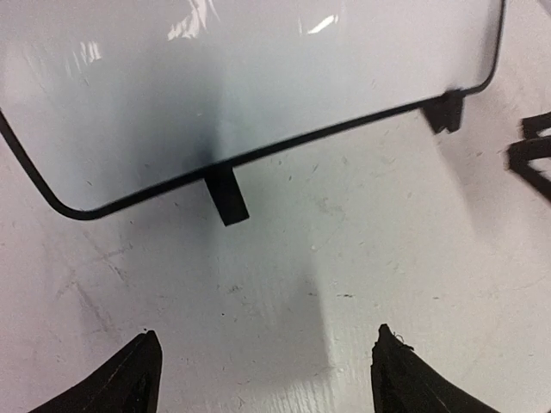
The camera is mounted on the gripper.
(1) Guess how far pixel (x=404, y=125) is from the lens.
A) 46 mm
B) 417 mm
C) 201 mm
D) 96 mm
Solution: C)
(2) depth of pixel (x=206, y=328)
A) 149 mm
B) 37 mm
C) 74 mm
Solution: A)
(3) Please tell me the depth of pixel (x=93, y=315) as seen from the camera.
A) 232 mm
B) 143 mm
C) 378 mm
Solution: B)
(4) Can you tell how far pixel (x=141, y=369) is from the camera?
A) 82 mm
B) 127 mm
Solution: A)
